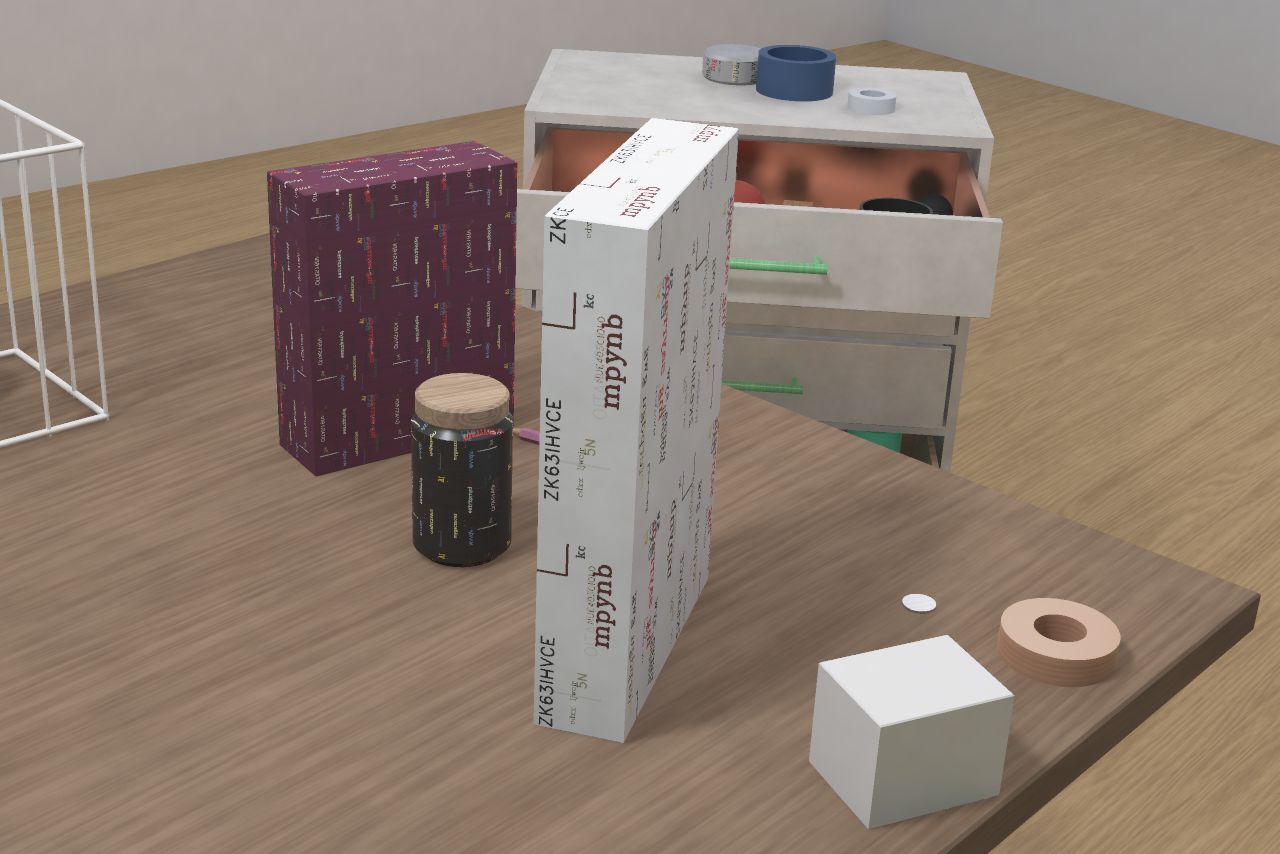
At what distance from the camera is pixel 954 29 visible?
523.4cm

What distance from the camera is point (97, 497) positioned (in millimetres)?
1221

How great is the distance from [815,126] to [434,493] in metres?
1.127

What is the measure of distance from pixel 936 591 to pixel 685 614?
6.79 inches

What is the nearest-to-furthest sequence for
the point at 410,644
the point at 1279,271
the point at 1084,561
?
the point at 410,644 < the point at 1084,561 < the point at 1279,271

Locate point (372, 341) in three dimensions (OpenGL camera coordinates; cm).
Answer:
(-18.7, 6.0, -124.7)

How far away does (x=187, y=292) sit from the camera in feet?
5.158

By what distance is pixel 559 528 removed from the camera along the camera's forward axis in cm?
94.2

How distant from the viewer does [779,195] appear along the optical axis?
2216 millimetres

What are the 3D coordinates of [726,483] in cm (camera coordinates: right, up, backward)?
(6.2, -4.1, -128.1)

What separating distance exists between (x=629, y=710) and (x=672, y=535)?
4.12 inches

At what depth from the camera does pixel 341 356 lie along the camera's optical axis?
4.058 feet

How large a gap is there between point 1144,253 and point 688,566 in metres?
2.879

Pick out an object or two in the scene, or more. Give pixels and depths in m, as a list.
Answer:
- coin [919, 603]: 1.136 m

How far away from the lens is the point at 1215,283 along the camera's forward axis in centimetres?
359.0

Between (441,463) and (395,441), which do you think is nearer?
(441,463)

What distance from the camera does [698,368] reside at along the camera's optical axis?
1.024 meters
